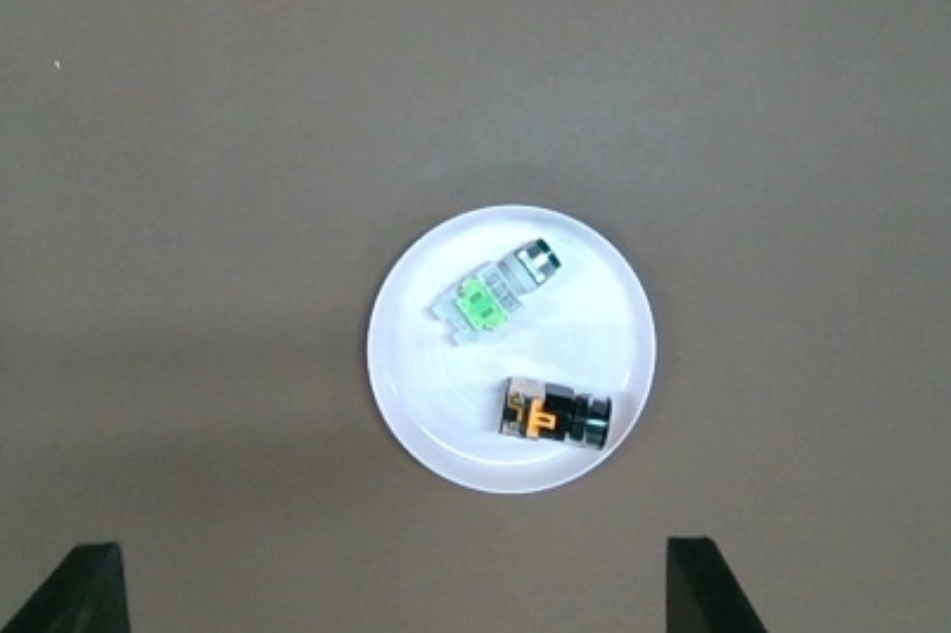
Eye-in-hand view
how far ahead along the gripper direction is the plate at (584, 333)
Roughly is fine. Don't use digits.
Forty-three centimetres
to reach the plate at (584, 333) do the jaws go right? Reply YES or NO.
YES
